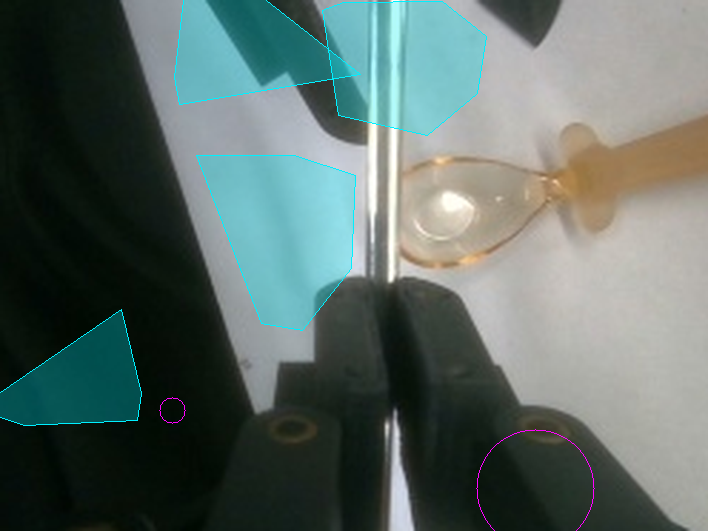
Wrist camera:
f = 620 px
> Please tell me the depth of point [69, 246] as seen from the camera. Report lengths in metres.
0.209 metres.
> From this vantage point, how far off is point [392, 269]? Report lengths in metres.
0.095 metres.
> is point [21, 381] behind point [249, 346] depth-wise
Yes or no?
Yes.
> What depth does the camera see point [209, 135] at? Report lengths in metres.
0.171 metres.
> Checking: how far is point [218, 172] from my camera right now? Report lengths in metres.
0.170 metres.
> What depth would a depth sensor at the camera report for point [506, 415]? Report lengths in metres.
0.070 metres.
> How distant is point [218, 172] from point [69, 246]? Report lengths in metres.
0.074 metres.
